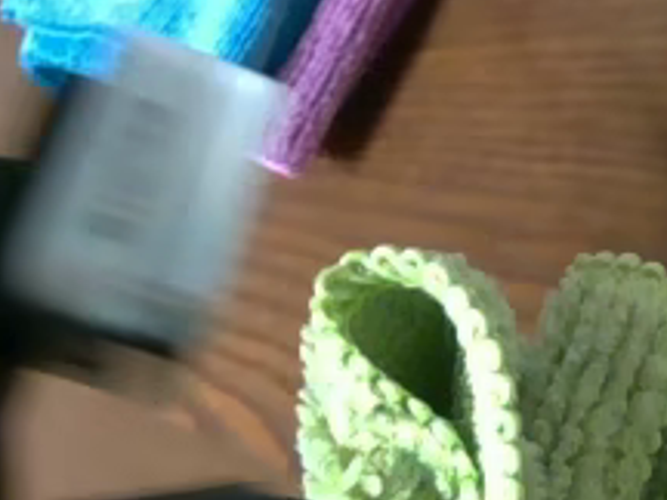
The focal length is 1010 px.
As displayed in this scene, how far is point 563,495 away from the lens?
0.309ft

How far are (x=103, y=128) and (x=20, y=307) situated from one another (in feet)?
0.09

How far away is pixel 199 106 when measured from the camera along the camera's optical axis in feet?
0.46

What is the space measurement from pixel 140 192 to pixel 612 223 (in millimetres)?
141

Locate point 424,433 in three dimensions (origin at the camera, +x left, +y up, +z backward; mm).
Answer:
(-9, -17, -92)

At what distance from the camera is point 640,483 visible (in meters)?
0.10

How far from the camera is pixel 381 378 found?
97mm

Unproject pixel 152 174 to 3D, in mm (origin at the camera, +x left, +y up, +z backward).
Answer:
(23, 9, -136)

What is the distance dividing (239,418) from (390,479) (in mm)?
248

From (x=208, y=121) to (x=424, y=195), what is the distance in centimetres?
16.9

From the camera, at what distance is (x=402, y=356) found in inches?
4.07

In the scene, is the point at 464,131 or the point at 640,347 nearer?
the point at 640,347

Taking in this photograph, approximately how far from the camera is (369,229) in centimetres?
31.8

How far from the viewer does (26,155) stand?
0.444 ft

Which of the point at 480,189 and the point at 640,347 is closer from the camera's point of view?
the point at 640,347

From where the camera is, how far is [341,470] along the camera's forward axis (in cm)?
9.7

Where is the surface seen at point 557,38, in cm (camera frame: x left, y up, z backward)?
(-6.4, 5.9, -28.2)

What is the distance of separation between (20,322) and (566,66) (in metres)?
0.19

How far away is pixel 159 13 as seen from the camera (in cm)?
33.8

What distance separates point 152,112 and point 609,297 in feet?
0.22
